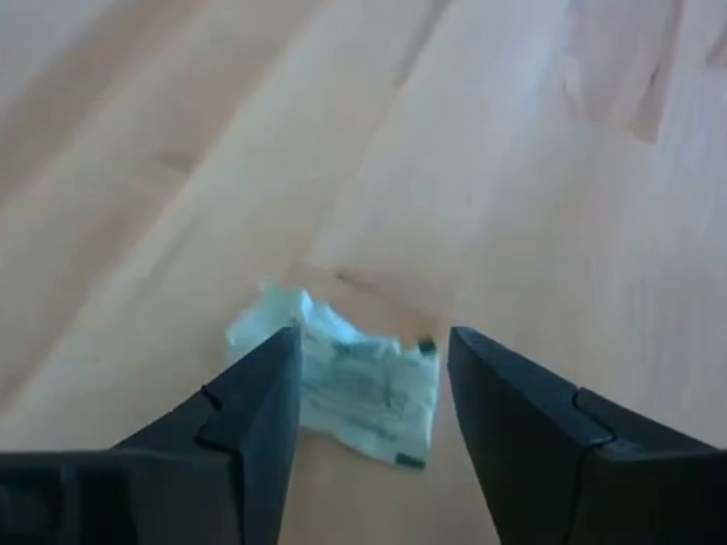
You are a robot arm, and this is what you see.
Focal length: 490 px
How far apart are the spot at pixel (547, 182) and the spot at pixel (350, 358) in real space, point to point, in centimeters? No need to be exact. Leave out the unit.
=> 9
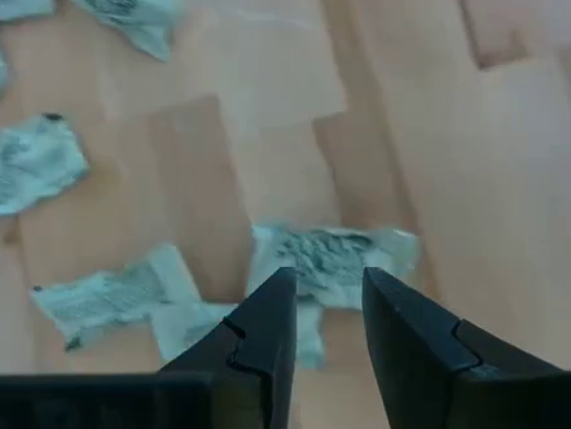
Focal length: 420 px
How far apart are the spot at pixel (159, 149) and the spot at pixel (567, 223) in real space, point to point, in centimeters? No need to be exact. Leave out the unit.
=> 14
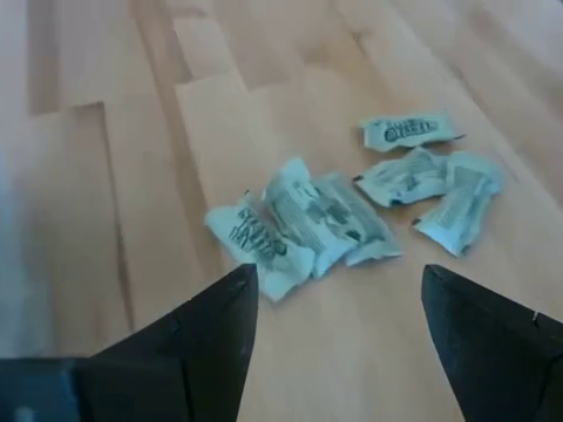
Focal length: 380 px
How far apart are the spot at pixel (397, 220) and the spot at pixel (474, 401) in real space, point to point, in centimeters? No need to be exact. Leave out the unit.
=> 12
